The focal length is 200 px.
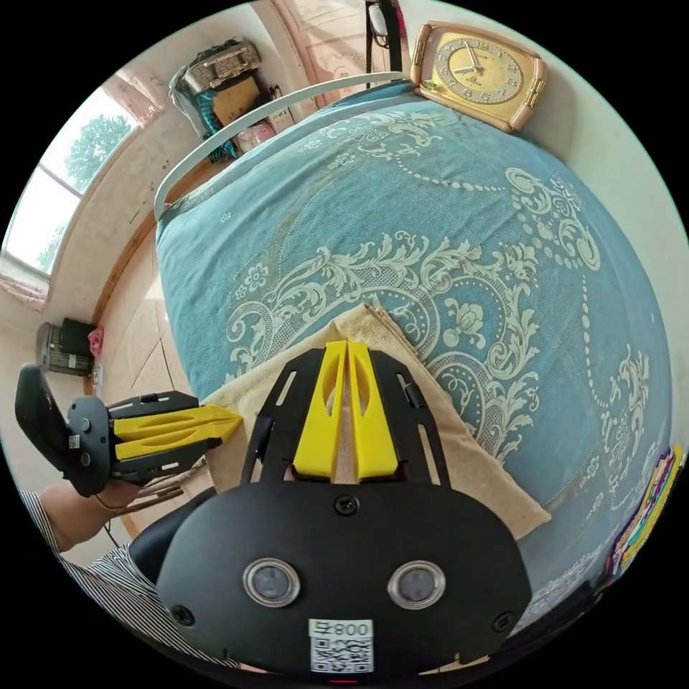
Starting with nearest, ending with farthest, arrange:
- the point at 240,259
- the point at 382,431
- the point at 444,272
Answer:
the point at 382,431
the point at 444,272
the point at 240,259

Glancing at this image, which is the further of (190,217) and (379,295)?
(190,217)

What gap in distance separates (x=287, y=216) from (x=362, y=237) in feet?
0.37

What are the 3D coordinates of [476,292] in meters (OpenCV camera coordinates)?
(0.135, -0.061, 0.176)

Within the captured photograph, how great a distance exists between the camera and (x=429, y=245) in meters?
0.19

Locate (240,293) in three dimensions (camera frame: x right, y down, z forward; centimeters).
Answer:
(-13.0, -7.2, 22.4)

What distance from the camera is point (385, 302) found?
191 millimetres

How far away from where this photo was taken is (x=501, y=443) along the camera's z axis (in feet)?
0.49

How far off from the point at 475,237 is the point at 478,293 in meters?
0.07

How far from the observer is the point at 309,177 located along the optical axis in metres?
0.24

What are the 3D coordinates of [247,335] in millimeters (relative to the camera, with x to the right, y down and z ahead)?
(-111, -19, 214)

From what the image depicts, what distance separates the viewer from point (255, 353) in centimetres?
20.9

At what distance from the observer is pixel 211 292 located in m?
0.23

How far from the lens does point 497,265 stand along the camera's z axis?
17.4cm

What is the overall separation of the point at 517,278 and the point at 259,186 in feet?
1.31

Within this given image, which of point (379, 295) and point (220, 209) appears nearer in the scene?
point (379, 295)

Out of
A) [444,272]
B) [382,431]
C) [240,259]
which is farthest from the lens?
[240,259]

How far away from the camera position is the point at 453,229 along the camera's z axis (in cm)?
18.9

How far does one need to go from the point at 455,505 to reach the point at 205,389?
273 mm

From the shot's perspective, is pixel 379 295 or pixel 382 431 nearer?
pixel 382 431

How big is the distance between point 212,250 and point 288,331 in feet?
0.67

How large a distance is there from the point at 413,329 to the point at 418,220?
0.443 ft

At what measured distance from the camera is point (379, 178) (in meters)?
0.22
